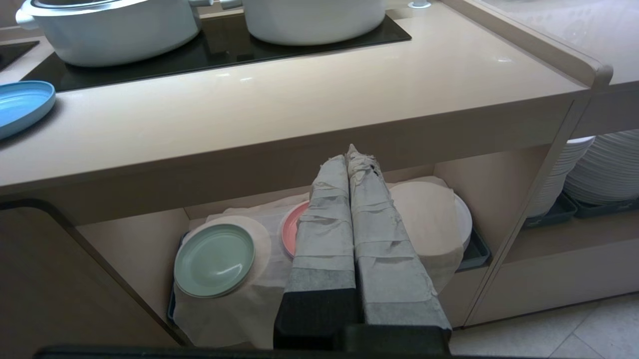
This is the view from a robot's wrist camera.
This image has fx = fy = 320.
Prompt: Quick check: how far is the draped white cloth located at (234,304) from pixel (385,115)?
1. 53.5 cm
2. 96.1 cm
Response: 1

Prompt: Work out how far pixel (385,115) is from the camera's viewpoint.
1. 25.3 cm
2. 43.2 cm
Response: 2

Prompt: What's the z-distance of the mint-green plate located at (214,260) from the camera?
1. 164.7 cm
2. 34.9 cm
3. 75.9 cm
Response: 3

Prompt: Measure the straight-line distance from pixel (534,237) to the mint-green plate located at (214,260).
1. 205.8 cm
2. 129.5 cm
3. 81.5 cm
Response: 3

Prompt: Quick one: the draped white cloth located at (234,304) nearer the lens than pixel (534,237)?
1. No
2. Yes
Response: 2

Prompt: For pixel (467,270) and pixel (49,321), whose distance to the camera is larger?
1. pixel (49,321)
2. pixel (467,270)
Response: 2

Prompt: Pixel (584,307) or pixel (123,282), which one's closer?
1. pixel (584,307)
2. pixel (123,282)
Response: 2

